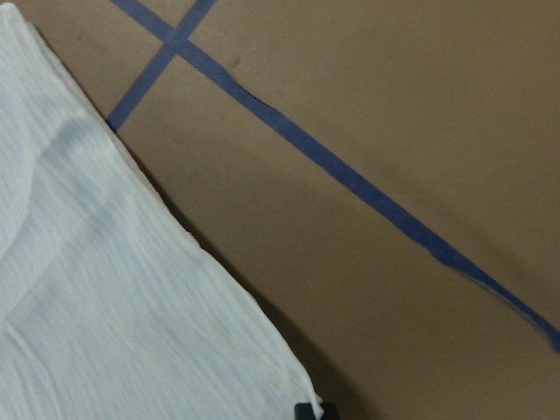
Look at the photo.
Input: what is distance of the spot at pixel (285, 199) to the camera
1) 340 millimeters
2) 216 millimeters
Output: 2
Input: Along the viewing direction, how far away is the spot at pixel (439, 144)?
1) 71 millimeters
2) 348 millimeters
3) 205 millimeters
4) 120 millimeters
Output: 3
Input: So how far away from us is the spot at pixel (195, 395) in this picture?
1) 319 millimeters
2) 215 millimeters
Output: 2
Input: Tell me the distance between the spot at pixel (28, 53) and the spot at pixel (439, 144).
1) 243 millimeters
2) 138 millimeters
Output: 1
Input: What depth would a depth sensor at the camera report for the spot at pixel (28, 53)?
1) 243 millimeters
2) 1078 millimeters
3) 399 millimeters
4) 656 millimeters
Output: 1
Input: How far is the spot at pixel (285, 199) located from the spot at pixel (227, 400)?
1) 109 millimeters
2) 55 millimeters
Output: 1
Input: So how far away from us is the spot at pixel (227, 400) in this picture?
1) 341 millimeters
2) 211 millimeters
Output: 2
